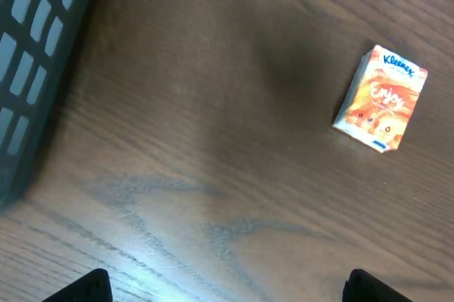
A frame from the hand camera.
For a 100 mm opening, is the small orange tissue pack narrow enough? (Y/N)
Y
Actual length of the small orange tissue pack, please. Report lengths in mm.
75 mm
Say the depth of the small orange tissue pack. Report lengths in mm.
248 mm
